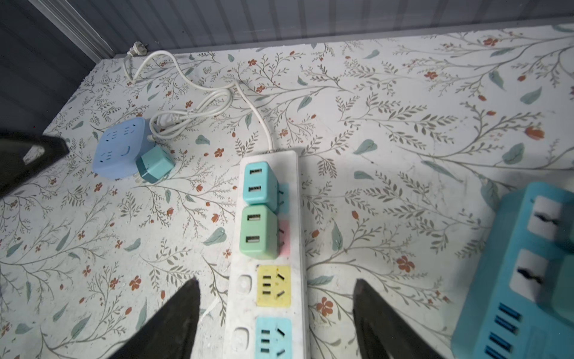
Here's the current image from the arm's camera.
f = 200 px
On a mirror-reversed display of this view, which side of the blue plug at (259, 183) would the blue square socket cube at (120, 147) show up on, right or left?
right
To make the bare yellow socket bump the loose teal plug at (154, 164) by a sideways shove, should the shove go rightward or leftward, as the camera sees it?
leftward
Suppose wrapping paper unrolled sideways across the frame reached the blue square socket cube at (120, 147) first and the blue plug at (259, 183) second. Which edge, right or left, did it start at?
left
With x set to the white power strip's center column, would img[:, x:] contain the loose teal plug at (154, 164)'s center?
no
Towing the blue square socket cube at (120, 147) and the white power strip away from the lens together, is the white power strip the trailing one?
yes
